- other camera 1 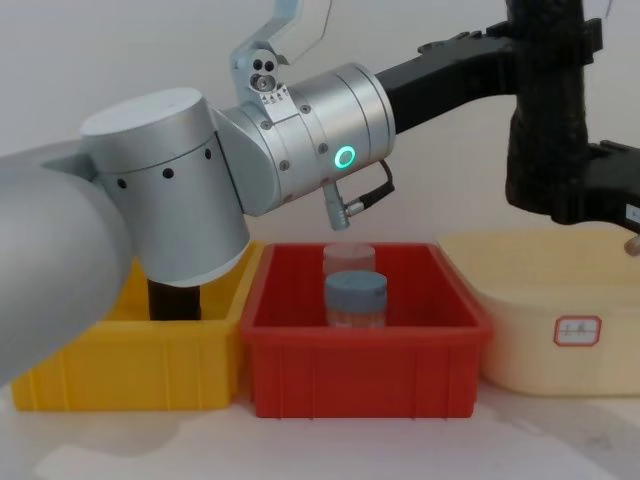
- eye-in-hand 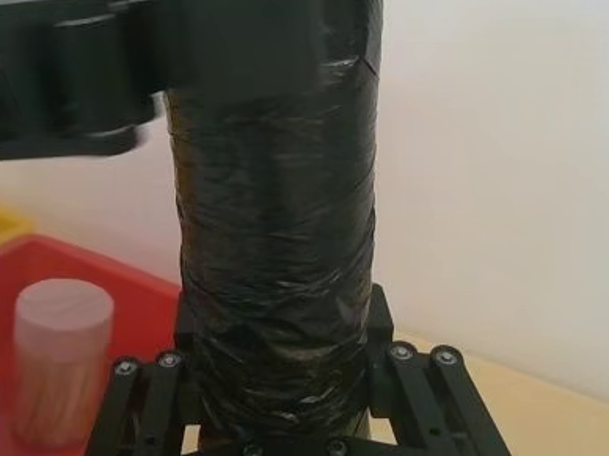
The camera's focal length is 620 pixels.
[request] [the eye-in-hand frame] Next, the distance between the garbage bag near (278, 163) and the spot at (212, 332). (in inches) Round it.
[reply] 2 inches
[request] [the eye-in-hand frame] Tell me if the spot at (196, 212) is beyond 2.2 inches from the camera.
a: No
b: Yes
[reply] b
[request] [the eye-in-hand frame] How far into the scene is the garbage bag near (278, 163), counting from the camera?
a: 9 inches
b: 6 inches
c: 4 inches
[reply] c
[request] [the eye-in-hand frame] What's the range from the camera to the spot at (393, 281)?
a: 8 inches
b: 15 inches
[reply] b
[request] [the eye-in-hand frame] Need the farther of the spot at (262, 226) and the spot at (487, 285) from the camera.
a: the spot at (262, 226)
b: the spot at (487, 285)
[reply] b
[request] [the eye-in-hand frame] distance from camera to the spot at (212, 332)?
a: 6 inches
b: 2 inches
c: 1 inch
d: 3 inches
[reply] a
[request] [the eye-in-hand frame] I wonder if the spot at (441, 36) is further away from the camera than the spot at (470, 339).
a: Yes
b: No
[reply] b
